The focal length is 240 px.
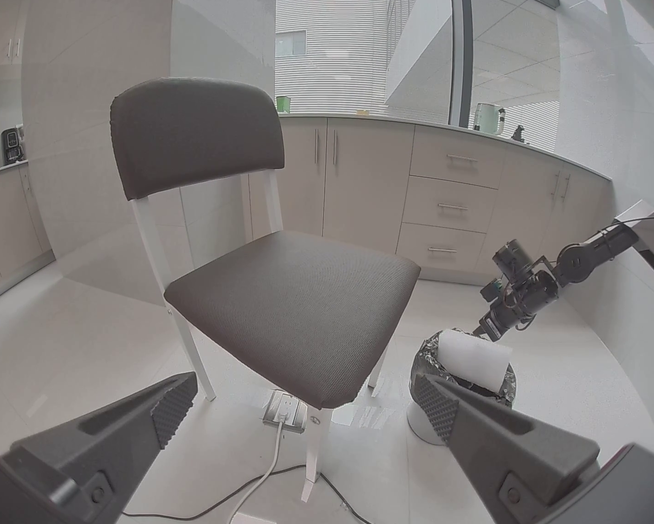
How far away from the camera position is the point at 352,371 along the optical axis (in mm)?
257

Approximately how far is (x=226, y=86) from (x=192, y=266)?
61.6cm

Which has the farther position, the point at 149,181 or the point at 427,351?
the point at 427,351

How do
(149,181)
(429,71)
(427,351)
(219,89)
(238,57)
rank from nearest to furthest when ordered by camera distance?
(149,181), (219,89), (427,351), (238,57), (429,71)

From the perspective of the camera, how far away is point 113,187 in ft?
2.167

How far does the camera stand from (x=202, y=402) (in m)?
0.580

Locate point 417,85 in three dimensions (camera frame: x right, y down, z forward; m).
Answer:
(0.583, -1.086, 1.233)

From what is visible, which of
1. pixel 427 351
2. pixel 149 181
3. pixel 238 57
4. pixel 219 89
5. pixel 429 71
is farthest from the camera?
pixel 429 71

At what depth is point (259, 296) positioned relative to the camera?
1.180 feet

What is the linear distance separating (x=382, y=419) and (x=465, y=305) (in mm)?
774

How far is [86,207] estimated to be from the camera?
28.23 inches

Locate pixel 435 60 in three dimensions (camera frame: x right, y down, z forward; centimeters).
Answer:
(70.2, -122.8, 113.7)

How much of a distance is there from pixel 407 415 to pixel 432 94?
1666 millimetres

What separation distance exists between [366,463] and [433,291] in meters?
0.918

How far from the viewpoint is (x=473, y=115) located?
4.004 feet

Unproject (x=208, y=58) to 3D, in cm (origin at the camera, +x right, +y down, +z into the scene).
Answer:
(-40.4, -73.4, 61.9)

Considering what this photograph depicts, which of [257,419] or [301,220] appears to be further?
[301,220]

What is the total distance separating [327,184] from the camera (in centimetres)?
106.8

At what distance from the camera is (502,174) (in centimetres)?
93.9

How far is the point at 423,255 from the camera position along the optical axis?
1.181m

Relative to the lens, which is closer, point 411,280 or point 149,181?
point 149,181

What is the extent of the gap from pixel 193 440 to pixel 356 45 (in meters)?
2.020

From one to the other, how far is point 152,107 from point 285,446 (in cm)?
78.2
